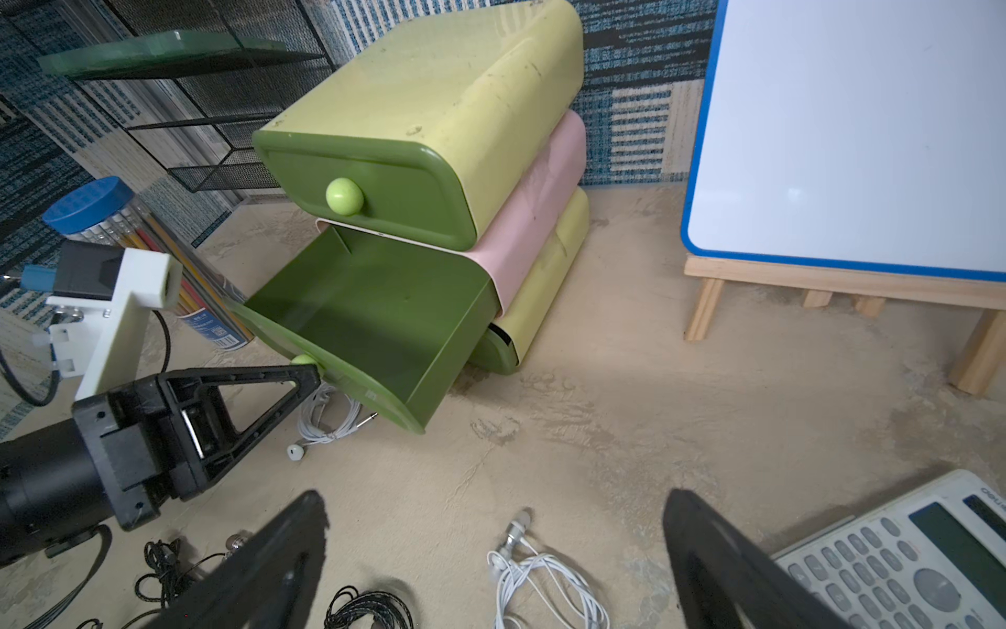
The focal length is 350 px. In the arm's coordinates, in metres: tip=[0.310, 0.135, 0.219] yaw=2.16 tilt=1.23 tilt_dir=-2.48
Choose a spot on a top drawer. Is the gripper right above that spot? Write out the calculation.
Top drawer: pixel (431, 121)
Spot straight below the gripper: (561, 609)
Gap right in the image: about -0.033 m
Gap up in the image: about 0.182 m
Image right, in the arm's axes = (cos(yaw), sin(yaw)) = (cos(2.16), sin(2.16)) = (-0.556, 0.831)
Image up, in the arm's axes = (-sin(yaw), cos(yaw)) = (-0.831, -0.556)
Move = gap right * image right + gap up * image up = -0.033 * (-0.556, 0.831) + 0.182 * (-0.831, -0.556) = (-0.133, -0.129) m
Target = tip + move = (0.310, 0.135) + (-0.133, -0.129) = (0.177, 0.006) m
Length of the move = sqrt((-0.133)^2 + (-0.129)^2) = 0.185 m
Lined up (within 0.02 m)? 0.185 >= 0.02, so no
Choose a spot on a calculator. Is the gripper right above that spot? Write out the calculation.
Calculator: pixel (899, 568)
Spot straight below the gripper: (561, 609)
Gap right in the image: about 0.202 m
Gap up in the image: about 0.014 m
Image right, in the arm's axes = (cos(yaw), sin(yaw)) = (cos(2.16), sin(2.16)) = (-0.556, 0.831)
Image up, in the arm's axes = (-sin(yaw), cos(yaw)) = (-0.831, -0.556)
Move = gap right * image right + gap up * image up = 0.202 * (-0.556, 0.831) + 0.014 * (-0.831, -0.556) = (-0.124, 0.160) m
Target = tip + move = (0.310, 0.135) + (-0.124, 0.160) = (0.186, 0.295) m
Length of the move = sqrt((-0.124)^2 + 0.160^2) = 0.202 m
Lined up (within 0.02 m)? 0.202 >= 0.02, so no
